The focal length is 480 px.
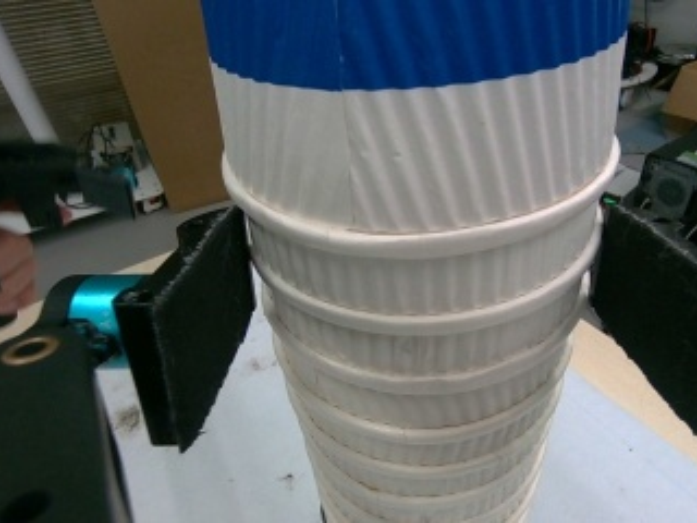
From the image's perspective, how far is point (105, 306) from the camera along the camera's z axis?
82 millimetres

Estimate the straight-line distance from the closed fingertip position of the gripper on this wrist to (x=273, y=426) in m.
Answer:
0.319

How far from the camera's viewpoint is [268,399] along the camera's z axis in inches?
16.32

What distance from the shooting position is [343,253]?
6.8 centimetres

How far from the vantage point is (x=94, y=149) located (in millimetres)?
2134

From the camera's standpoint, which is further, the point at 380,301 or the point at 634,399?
the point at 634,399

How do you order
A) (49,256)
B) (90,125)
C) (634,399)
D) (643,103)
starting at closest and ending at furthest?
(634,399) < (49,256) < (90,125) < (643,103)

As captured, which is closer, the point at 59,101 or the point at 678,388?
the point at 678,388

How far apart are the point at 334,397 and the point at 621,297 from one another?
0.062 meters

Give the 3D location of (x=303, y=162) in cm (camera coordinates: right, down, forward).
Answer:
(-0.6, -1.3, 6.5)

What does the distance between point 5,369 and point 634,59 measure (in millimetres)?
3142

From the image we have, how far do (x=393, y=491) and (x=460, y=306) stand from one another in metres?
0.056

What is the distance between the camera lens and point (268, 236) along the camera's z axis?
8.0 centimetres

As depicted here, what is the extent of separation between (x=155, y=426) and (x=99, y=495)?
0.105 feet

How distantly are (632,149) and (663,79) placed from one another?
31.78 inches

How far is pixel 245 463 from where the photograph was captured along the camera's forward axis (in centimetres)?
37.1

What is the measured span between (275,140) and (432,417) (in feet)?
0.185

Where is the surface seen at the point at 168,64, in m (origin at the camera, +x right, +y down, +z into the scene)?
(-0.626, -0.691, 1.705)

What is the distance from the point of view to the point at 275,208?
0.074 metres

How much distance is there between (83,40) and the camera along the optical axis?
208.4 centimetres

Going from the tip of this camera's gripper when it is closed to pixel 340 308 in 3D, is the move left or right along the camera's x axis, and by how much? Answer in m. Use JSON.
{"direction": "left", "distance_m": 0.019}

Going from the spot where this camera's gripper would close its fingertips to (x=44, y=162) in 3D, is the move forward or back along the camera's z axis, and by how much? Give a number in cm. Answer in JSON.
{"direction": "forward", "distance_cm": 16.6}

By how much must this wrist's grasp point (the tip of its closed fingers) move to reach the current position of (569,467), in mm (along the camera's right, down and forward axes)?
(144, 144, 222)

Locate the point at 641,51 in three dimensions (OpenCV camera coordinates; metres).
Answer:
(1.657, -1.191, 2.538)

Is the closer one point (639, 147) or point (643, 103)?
point (639, 147)

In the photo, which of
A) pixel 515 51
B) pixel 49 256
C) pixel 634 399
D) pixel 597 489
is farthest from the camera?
pixel 49 256

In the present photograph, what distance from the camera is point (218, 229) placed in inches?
3.65
